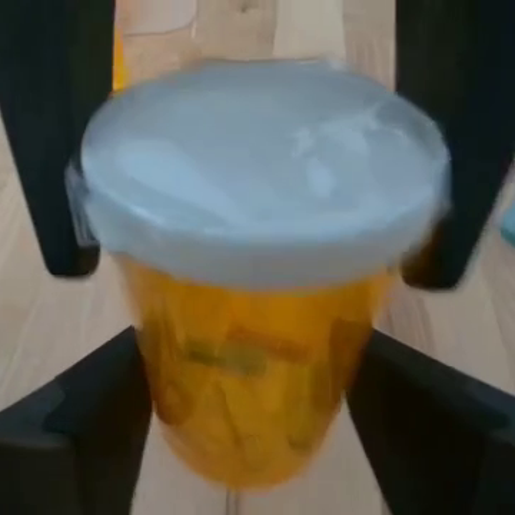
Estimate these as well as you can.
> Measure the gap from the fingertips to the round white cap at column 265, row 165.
2.4 in
